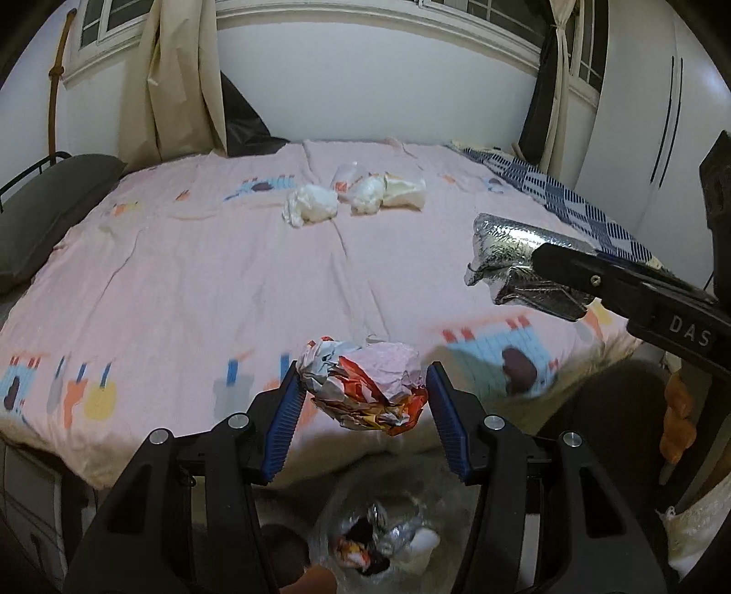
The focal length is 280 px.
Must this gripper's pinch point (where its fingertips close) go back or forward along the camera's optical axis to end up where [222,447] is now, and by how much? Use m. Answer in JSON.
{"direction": "back", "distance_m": 0.071}

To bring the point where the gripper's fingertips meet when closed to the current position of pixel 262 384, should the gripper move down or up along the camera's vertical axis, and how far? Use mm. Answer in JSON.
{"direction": "down", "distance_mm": 31}

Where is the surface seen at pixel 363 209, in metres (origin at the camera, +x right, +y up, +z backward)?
(0.000, 0.135, -0.416)

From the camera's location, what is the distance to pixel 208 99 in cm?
58.6

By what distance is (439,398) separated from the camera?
0.090m

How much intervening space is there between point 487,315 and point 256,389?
9.10 inches

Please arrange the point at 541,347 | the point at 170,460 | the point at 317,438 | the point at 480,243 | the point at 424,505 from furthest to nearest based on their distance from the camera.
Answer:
1. the point at 424,505
2. the point at 541,347
3. the point at 317,438
4. the point at 480,243
5. the point at 170,460

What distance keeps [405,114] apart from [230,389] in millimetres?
1066

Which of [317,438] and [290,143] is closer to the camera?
[317,438]

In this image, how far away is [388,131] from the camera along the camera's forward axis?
36.53 inches

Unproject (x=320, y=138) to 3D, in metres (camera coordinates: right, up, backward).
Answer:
(-0.156, 0.572, -0.892)

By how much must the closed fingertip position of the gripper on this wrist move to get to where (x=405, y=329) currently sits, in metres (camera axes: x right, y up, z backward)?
(0.037, 0.006, -0.121)

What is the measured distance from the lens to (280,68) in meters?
0.672

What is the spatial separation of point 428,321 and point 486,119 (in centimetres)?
114.7

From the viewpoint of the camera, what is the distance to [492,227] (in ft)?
0.468

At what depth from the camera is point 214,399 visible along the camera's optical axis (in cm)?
18.1

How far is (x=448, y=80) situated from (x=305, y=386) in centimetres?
117.4

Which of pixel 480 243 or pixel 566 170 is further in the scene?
pixel 566 170

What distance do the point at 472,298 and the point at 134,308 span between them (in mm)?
380

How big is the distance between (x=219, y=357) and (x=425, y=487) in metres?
0.376

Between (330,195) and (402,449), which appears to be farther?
(330,195)

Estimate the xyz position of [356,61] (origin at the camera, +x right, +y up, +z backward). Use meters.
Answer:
(-0.028, 0.807, -0.714)

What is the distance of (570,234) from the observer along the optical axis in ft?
1.608

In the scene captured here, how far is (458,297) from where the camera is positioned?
0.292 meters

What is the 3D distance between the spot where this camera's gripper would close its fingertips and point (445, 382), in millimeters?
47

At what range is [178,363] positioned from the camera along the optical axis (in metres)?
0.198

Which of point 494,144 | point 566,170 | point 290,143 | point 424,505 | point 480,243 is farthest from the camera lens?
point 566,170
